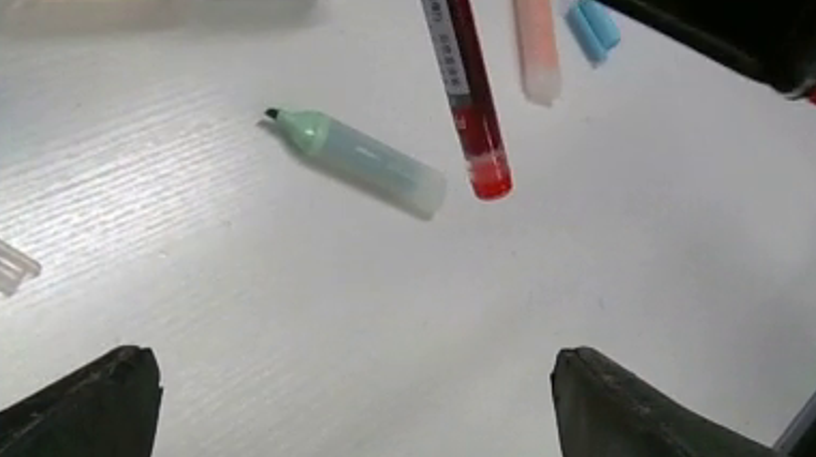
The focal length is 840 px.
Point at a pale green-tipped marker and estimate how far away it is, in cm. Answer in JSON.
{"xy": [329, 142], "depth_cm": 42.1}
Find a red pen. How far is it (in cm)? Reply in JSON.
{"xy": [449, 3], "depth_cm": 17.0}
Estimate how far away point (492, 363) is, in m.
0.441
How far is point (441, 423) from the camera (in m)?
0.413
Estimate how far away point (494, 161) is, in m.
0.192
